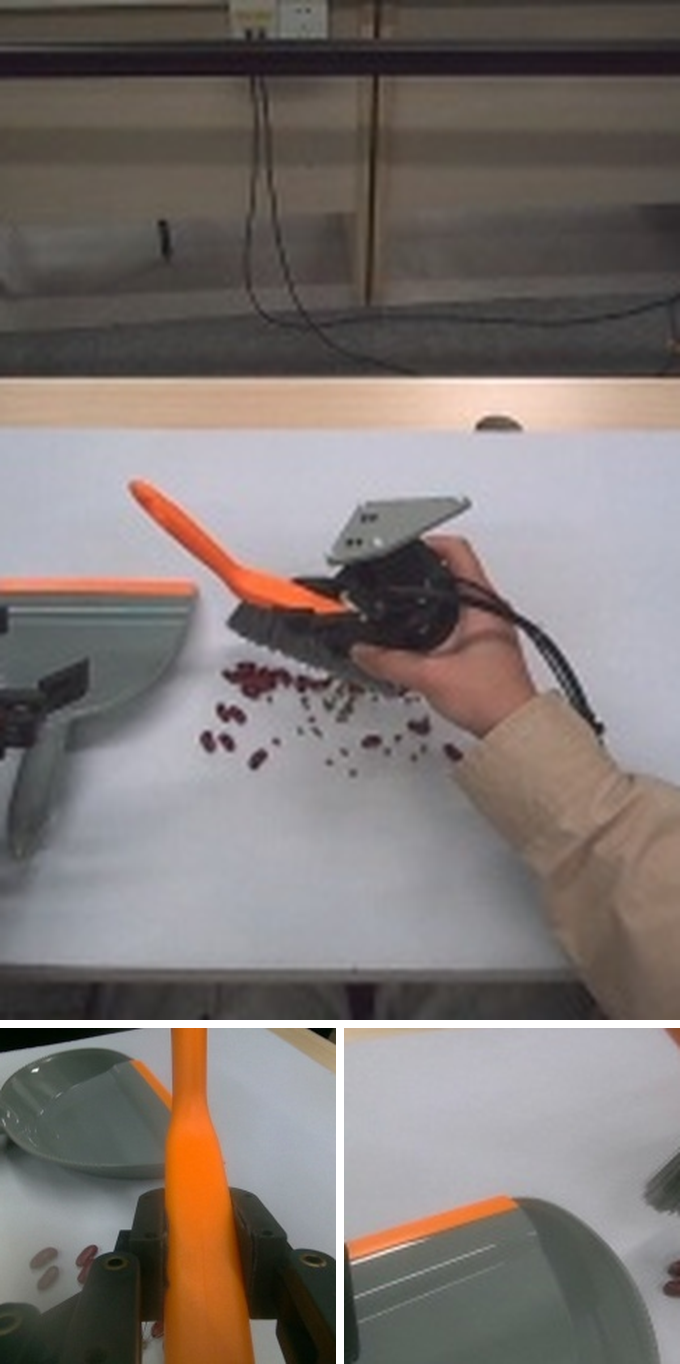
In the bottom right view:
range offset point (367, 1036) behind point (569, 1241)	0.21 metres
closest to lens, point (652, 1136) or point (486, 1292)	point (486, 1292)
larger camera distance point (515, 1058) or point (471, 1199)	point (515, 1058)
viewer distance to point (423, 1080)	0.35 metres
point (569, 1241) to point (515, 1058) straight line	0.21 metres
